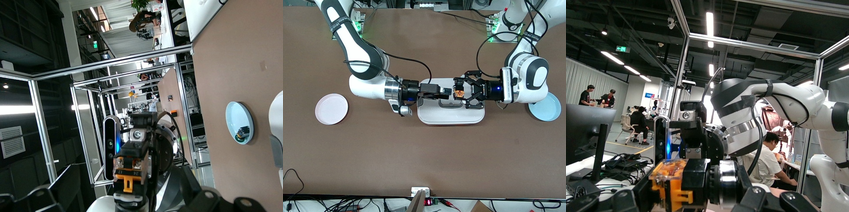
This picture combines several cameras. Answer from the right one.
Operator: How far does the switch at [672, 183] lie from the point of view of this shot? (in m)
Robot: 0.118 m
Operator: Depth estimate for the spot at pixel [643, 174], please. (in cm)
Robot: 119.0 cm
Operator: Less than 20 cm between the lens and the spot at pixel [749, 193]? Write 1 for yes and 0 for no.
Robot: 1
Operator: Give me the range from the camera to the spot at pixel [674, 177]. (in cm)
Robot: 12.1 cm
